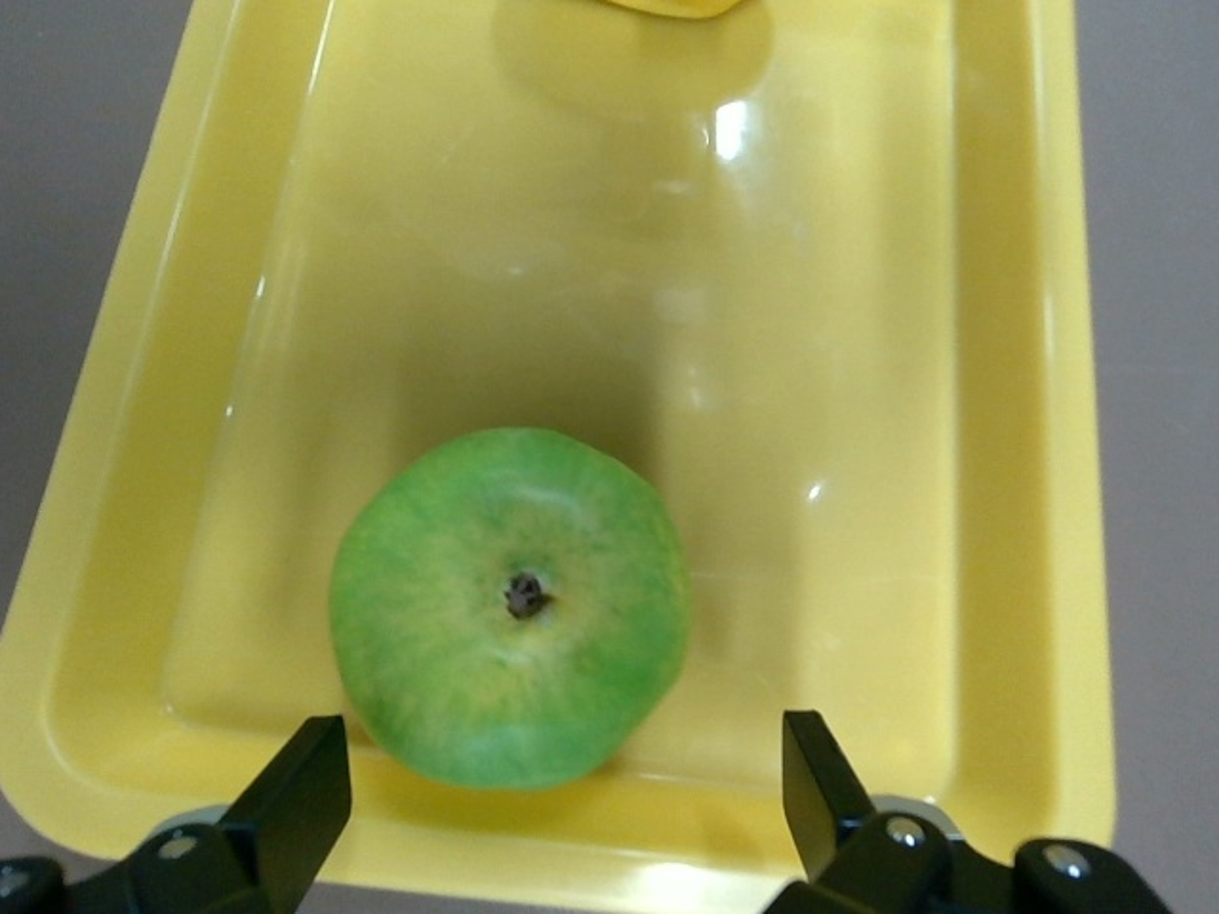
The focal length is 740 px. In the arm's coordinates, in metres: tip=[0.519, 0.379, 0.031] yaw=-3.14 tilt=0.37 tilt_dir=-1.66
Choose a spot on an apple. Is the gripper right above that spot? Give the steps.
Apple: pixel (509, 585)
Spot straight below the gripper: (566, 728)
Error right in the image ≈ -0.010 m
Error up in the image ≈ 0.028 m
Image right, in the arm's axes = (cos(yaw), sin(yaw)) = (cos(-3.14), sin(-3.14)) = (-1.000, -0.002)
Image up, in the arm's axes = (-sin(yaw), cos(yaw)) = (0.002, -1.000)
Move = error right × image right + error up × image up = -0.010 × (-1.000, -0.002) + 0.028 × (0.002, -1.000) = (0.010, -0.028) m
New position = tip + move = (0.519, 0.379) + (0.010, -0.028) = (0.529, 0.351) m
Length of the move = √(0.010² + (-0.028)²) = 0.030 m
Lined up (within 0.02 m)? 0.030 ≥ 0.02, so no
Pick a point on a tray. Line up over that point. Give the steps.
Tray: pixel (759, 248)
Spot straight below the gripper: (566, 728)
Error right in the image ≈ 0.059 m
Error up in the image ≈ 0.137 m
Image right, in the arm's axes = (cos(yaw), sin(yaw)) = (cos(-3.14), sin(-3.14)) = (-1.000, -0.002)
Image up, in the arm's axes = (-sin(yaw), cos(yaw)) = (0.002, -1.000)
Move = error right × image right + error up × image up = 0.059 × (-1.000, -0.002) + 0.137 × (0.002, -1.000) = (-0.059, -0.137) m
New position = tip + move = (0.519, 0.379) + (-0.059, -0.137) = (0.460, 0.242) m
Length of the move = √((-0.059)² + (-0.137)²) = 0.149 m
Lined up already (within 0.02 m)? 0.149 ≥ 0.02, so no
